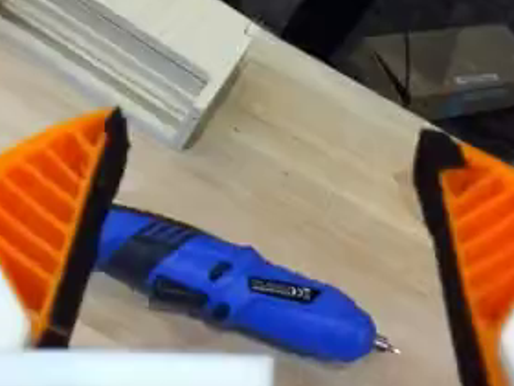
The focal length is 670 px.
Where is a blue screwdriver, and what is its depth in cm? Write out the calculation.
Position in the image: (239, 280)
Opposite edges: (231, 330), (259, 254)
Span in pixels = √((259 - 231)² + (330 - 254)²) = 81 px
True span ≈ 4.9 cm
Depth = focal length · true span / span in pixels = 670 · 4.9 / 81 = 40.5 cm
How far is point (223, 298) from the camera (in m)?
0.41
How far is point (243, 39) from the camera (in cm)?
52.4
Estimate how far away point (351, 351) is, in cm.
42.8
